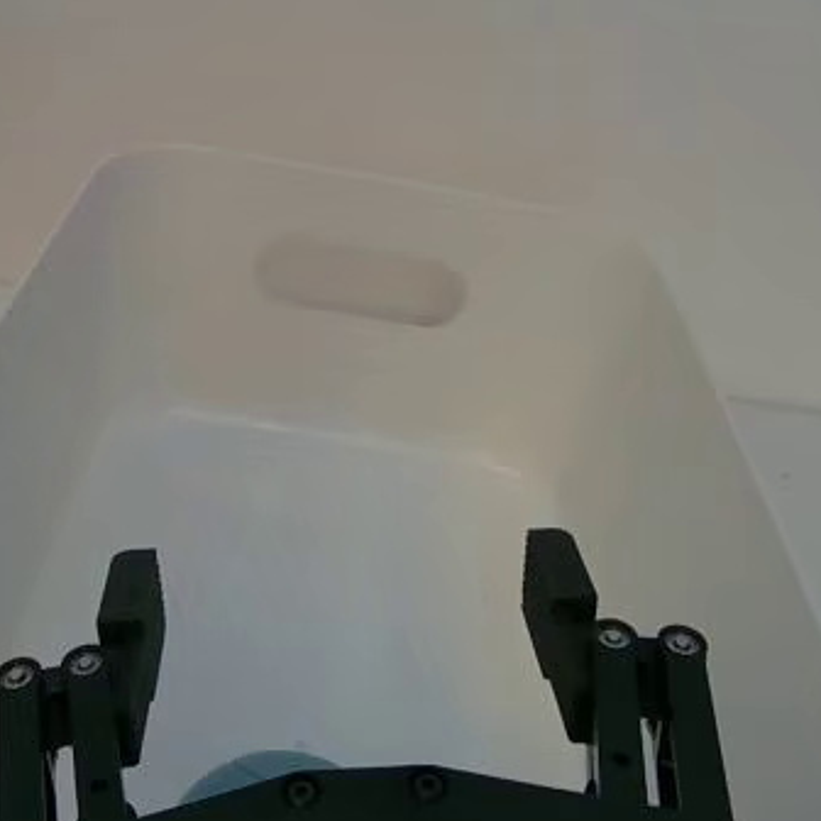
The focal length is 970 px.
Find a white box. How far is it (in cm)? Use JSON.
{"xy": [321, 387], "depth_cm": 38.2}
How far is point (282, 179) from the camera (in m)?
0.344
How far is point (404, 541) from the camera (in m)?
0.346
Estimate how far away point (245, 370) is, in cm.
37.9
